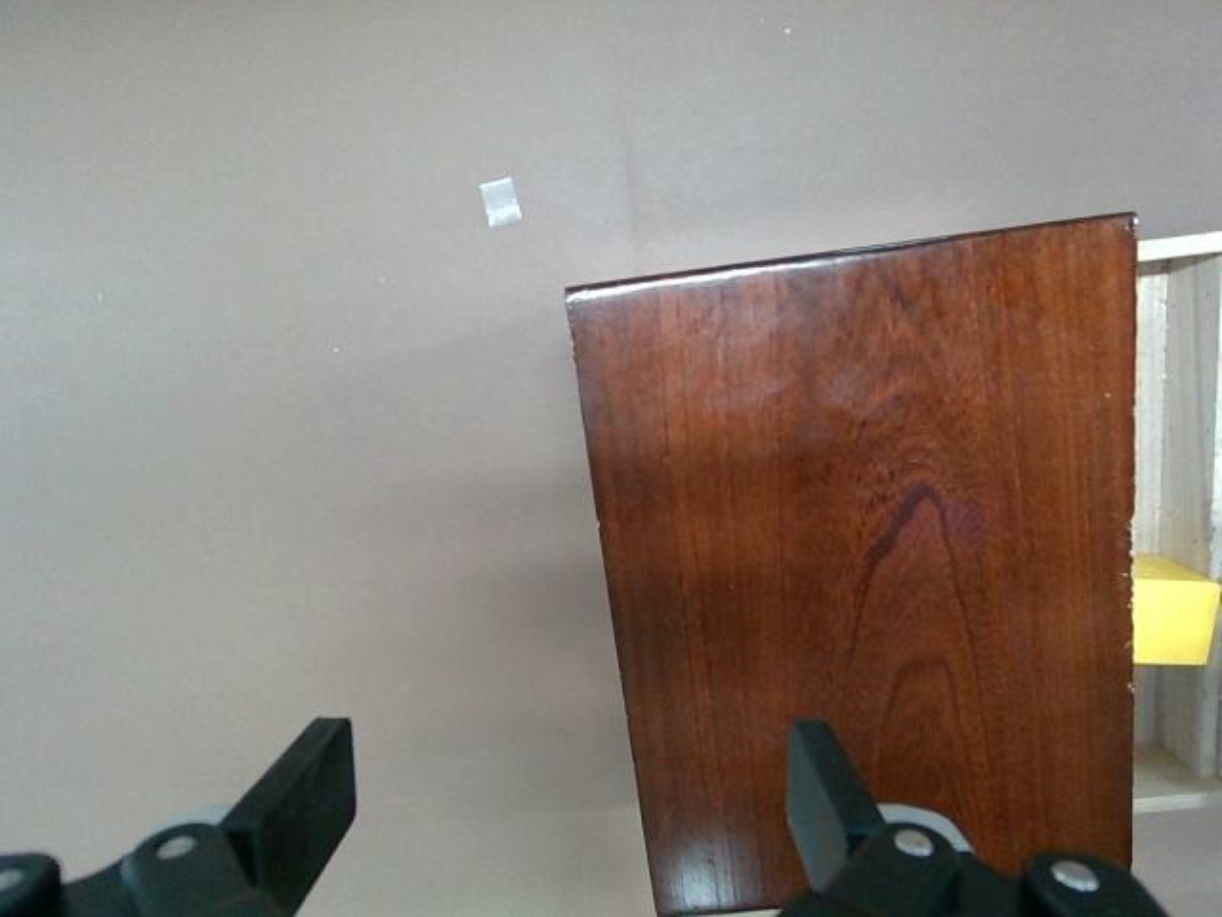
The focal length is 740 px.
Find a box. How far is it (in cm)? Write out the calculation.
Location: (879, 537)
Endpoints: (612, 610), (1129, 541)
Span in pixels = sqrt((1129 - 612)^2 + (610 - 541)^2) = 522 px
True span ≈ 25.2 cm
Distance = focal length * true span / span in pixels = 740 * 25.2 / 522 = 35.7 cm
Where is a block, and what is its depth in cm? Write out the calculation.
Location: (1171, 612)
Endpoints: (1177, 562), (1177, 665)
Span in pixels = 665 - 562 = 103 px
True span ≈ 5.9 cm
Distance = focal length * true span / span in pixels = 740 * 5.9 / 103 = 42.4 cm
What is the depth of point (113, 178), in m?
0.541
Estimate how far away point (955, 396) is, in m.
0.343
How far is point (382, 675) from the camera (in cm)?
61.4
